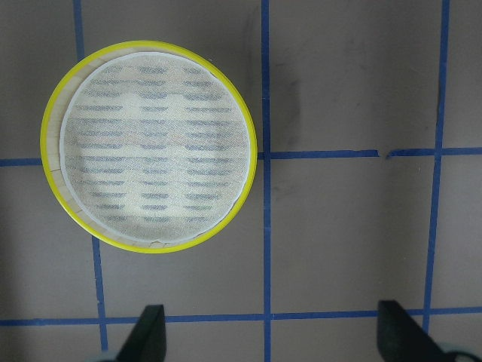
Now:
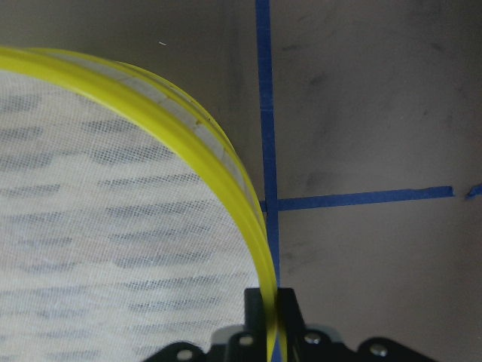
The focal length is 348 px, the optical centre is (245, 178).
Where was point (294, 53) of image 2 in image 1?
[281, 67]
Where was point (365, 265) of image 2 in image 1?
[324, 198]
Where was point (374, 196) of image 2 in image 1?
[329, 153]
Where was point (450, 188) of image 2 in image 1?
[376, 151]
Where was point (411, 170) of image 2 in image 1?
[351, 138]
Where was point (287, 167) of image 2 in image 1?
[276, 132]
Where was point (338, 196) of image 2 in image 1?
[307, 152]
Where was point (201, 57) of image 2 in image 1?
[231, 68]
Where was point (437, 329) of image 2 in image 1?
[374, 249]
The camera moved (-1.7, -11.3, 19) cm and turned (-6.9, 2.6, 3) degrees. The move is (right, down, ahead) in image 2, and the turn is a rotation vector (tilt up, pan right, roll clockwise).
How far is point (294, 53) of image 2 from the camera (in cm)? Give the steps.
In image 1: (281, 67)
Lens distortion: small
With the camera's turn undone = (281, 67) rotated by (6.9, -2.6, -3) degrees = (259, 18)
Parallax in x = 259 - 294 = -35 px
Pixels from centre = 259 - 245 = 14 px
Depth = (focal length * move right - pixels from centre * move ahead) / parallax = (348 * (-1.7) - 14 * 19) / (-35) = (-591.6 - 266) / (-35) = -857.6 / (-35) = 24.5 cm
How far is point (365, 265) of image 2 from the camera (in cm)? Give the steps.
In image 1: (324, 198)
Lens distortion: small
With the camera's turn undone = (324, 198) rotated by (6.9, -2.6, -3) degrees = (307, 152)
Parallax in y = 152 - 265 = -113 px
Pixels from centre = 152 - 178 = -26 px
Depth = (focal length * move down - pixels from centre * move ahead) / parallax = (348 * (-11.3) - (-26) * 19) / (-113) = (-3932.4 - (-494)) / (-113) = -3438.4 / (-113) = 30.4 cm
